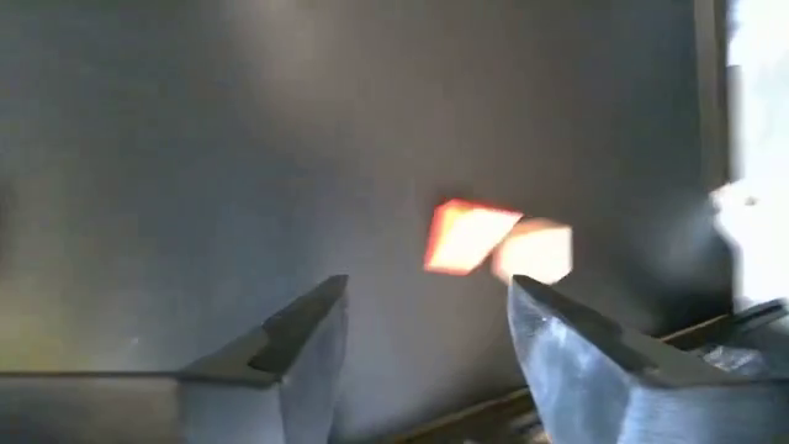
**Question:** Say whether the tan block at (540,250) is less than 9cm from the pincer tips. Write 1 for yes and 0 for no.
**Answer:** 0

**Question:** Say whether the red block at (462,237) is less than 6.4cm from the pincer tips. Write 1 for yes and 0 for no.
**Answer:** 0

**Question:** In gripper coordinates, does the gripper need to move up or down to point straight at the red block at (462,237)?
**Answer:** down

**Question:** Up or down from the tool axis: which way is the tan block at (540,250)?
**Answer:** down

